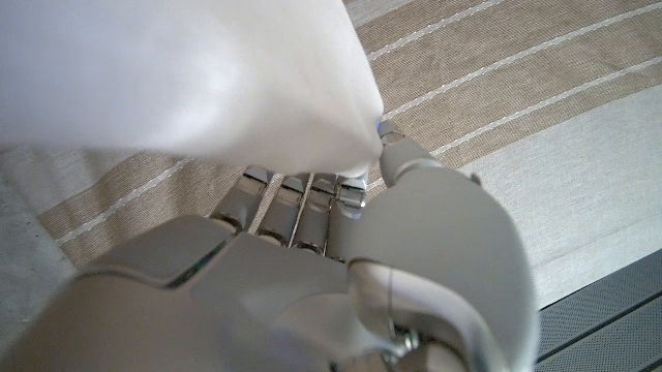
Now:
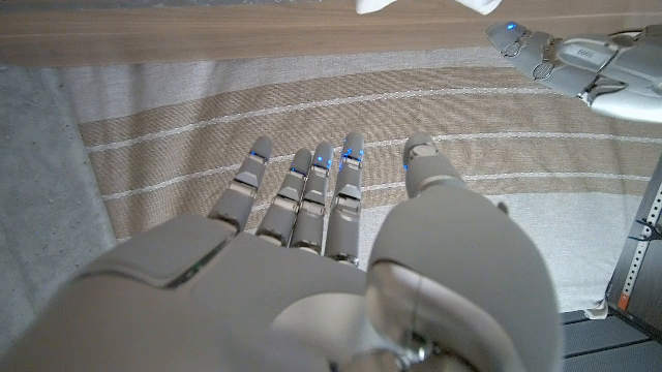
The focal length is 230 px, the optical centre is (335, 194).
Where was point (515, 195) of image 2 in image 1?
[584, 115]
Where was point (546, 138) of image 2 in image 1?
[606, 28]
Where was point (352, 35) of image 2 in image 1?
out of view
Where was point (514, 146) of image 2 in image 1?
[567, 53]
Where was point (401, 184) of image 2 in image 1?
[438, 151]
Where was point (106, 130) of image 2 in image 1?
[71, 211]
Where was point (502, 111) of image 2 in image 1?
[539, 13]
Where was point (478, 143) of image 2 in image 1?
[520, 65]
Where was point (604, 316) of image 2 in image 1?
out of view
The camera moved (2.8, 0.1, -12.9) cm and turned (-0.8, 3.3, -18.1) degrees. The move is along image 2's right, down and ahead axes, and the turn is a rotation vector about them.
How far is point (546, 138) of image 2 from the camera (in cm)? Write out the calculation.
Same point in image 1: (606, 28)
Lens distortion: small, but non-square pixels can throw off triangulation
Estimated depth ≈ 66.3 cm
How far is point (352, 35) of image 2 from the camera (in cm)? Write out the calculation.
Same point in image 1: out of view, so can't triangulate
Estimated depth ≈ 42.9 cm
